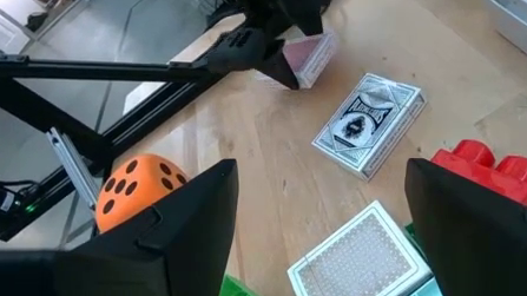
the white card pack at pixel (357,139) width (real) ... 3.5 in
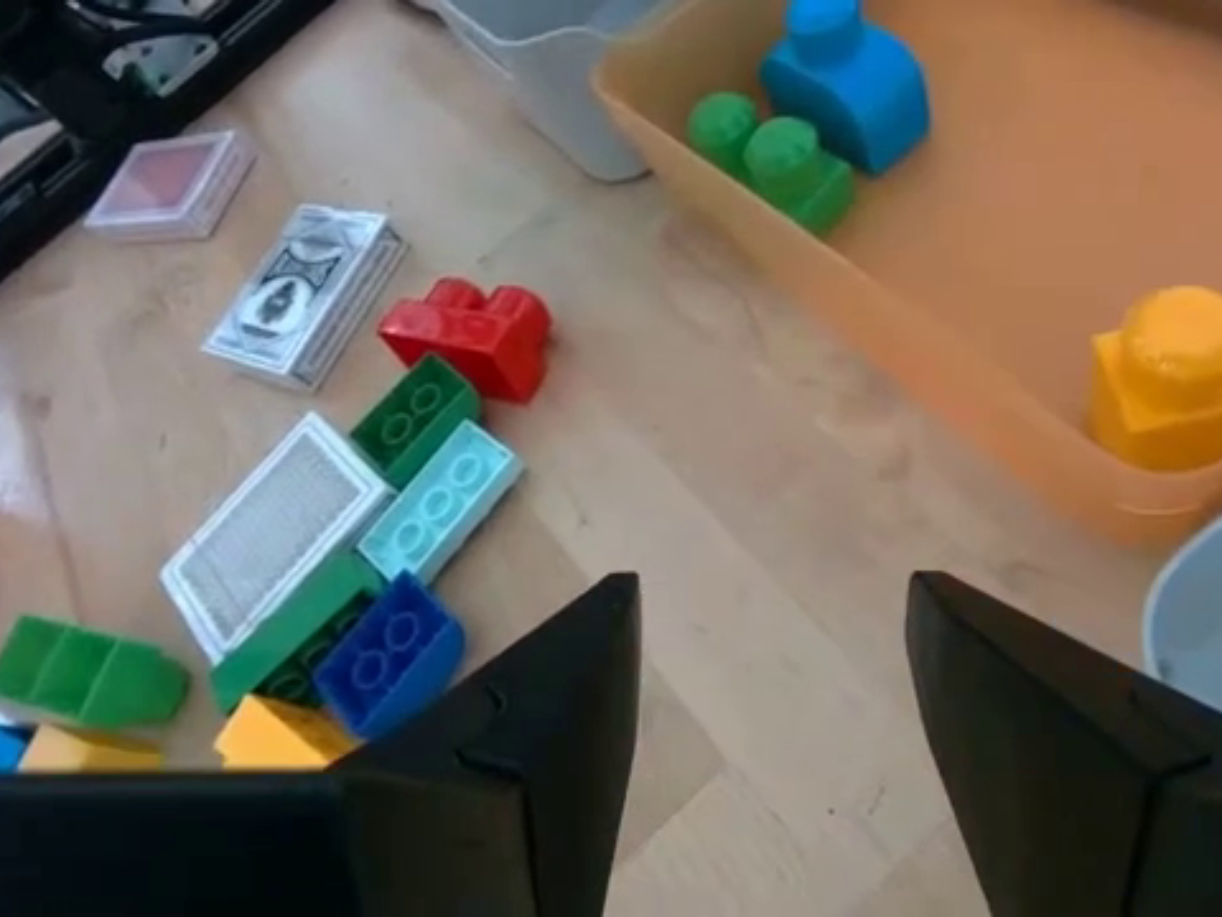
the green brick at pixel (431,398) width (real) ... 1.8 in
